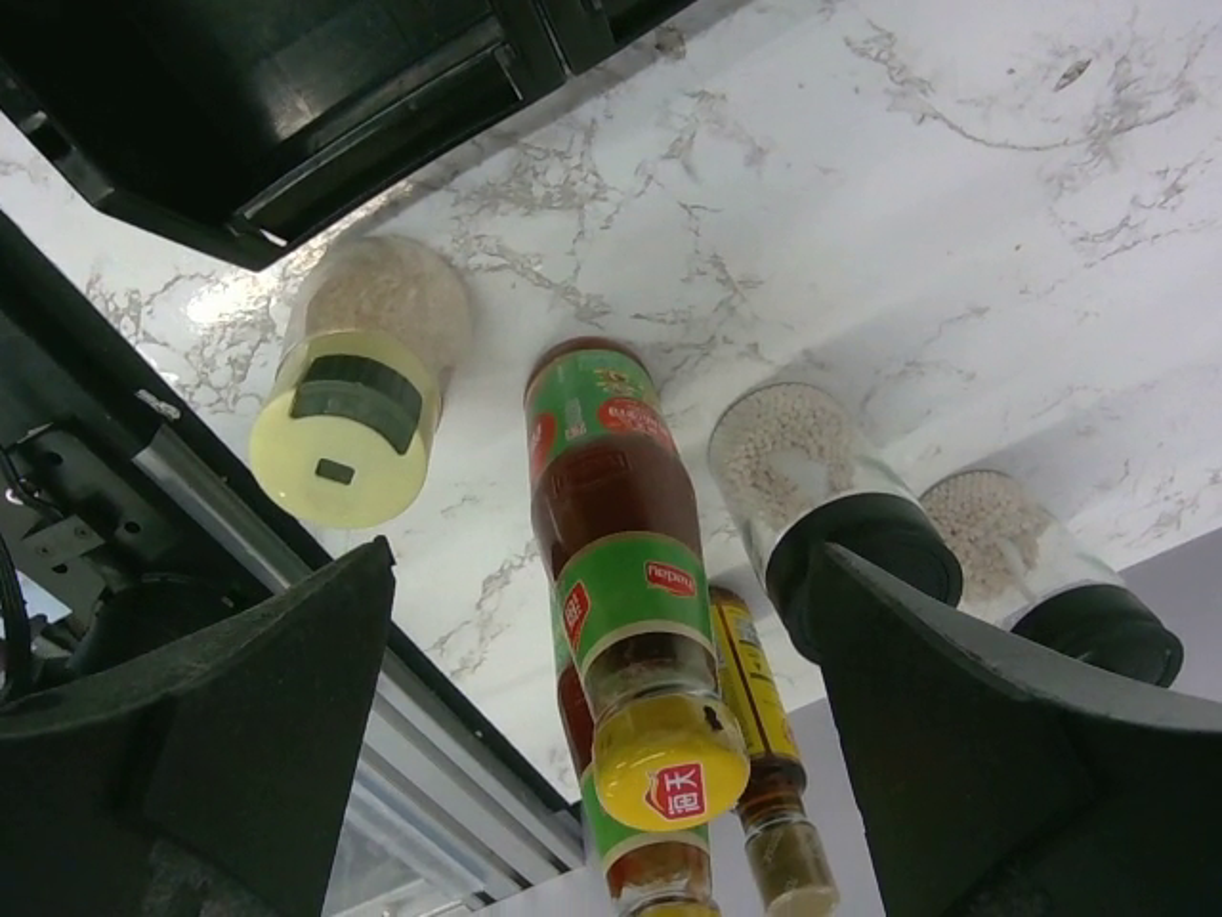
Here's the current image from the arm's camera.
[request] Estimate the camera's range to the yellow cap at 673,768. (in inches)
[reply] Approx. 6.0 inches.
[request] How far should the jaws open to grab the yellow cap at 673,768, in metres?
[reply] Approx. 0.032 metres.
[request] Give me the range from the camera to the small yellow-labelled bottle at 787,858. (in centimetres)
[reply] Approx. 27.0 centimetres.
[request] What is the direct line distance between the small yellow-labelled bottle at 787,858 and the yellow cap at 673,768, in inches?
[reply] Approx. 6.0 inches.
